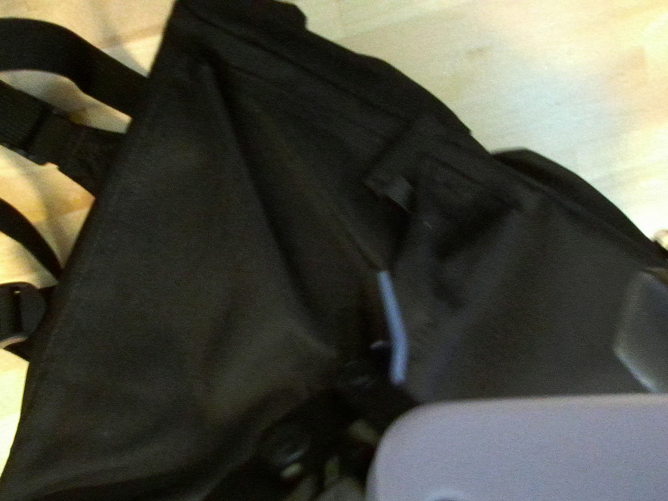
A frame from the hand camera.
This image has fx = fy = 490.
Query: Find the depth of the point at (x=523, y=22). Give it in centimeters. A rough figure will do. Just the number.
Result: 34
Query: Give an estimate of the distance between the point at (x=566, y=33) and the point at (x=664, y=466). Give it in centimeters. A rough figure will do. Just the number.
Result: 35
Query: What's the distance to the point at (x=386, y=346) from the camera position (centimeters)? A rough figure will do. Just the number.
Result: 11
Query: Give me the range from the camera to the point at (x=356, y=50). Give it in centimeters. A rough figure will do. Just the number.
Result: 32
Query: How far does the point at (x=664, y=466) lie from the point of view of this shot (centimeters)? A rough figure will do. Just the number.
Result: 7
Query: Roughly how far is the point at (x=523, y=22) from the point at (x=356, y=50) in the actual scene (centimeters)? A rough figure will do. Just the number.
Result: 12
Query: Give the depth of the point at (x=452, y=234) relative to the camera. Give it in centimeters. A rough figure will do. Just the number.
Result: 30
